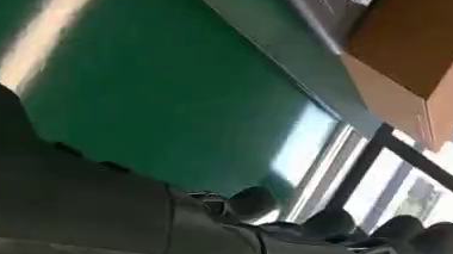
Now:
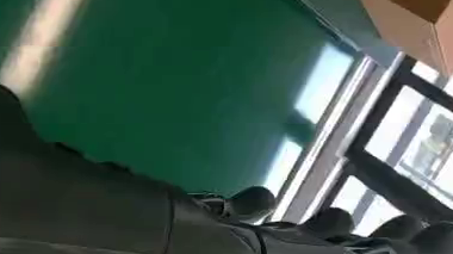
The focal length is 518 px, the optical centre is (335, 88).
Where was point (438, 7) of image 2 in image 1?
[430, 81]
